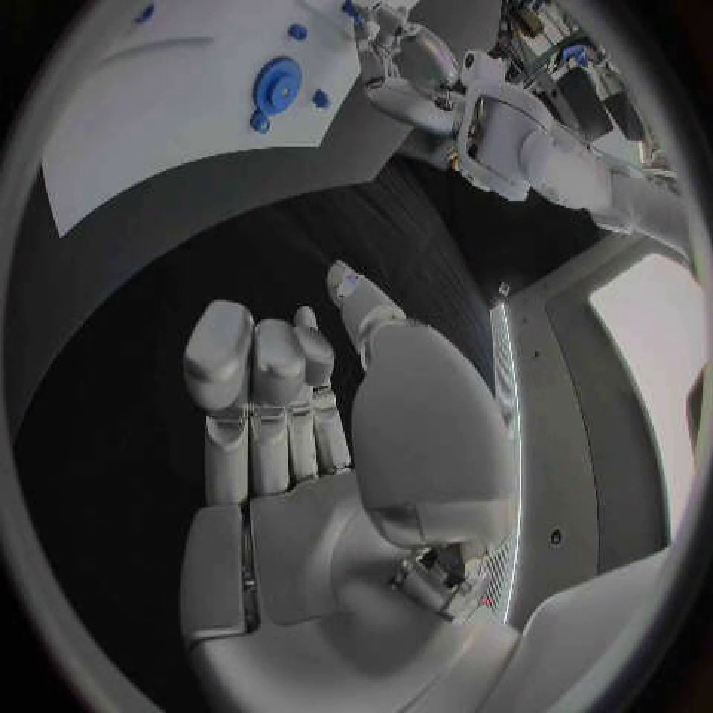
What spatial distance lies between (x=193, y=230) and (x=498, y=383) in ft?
7.639

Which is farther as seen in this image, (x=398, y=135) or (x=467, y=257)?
(x=467, y=257)

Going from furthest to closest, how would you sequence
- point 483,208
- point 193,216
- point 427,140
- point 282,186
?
point 483,208 → point 427,140 → point 282,186 → point 193,216

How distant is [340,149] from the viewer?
0.357 meters

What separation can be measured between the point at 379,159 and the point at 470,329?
1730mm

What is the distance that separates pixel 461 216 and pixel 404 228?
1.305 m

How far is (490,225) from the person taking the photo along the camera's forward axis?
2.026 m

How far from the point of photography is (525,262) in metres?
2.110

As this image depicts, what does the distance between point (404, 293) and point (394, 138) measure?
2.711 ft

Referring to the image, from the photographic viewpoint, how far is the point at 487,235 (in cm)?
209.9

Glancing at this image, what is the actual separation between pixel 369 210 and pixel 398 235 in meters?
0.288

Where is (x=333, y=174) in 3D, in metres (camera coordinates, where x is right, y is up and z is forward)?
(-0.044, 0.370, 0.432)

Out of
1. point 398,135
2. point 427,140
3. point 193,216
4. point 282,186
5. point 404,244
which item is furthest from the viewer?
point 404,244

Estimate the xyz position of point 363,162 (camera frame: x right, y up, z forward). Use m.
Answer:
(0.037, 0.455, 0.486)

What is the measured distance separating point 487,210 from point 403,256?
1773 mm

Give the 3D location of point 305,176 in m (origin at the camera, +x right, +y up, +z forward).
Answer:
(-0.096, 0.303, 0.352)

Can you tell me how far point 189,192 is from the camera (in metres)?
0.168

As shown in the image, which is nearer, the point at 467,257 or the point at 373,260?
the point at 373,260

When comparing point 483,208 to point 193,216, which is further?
point 483,208

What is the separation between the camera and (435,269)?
5.278ft

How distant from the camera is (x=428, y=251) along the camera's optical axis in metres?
1.592

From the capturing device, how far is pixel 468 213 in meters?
2.032

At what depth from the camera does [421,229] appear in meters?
1.604
